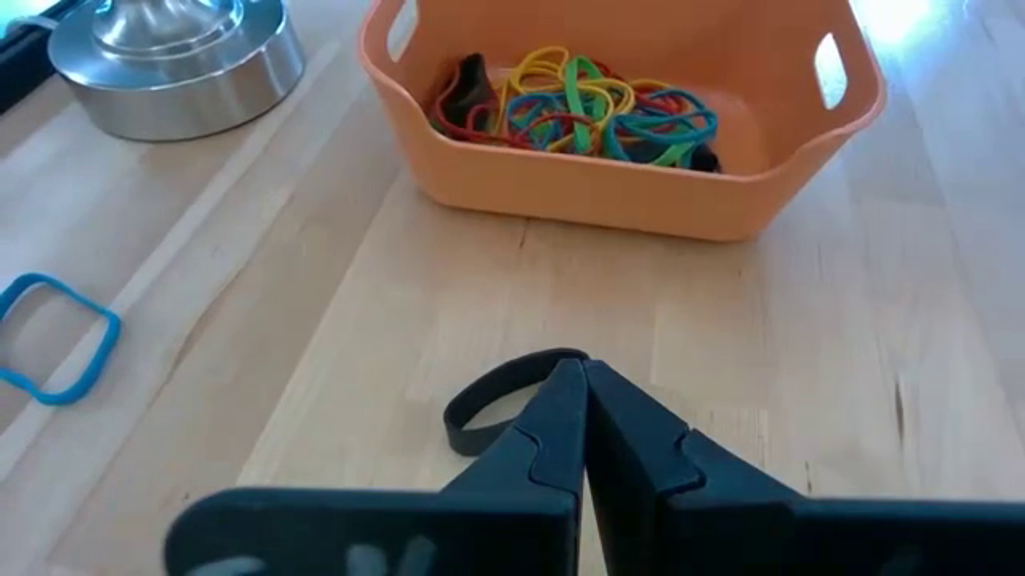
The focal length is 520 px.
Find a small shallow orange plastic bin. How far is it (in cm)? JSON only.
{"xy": [731, 48], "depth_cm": 29.0}
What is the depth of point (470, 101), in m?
0.266
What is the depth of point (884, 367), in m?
0.211
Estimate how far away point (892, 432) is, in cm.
19.5
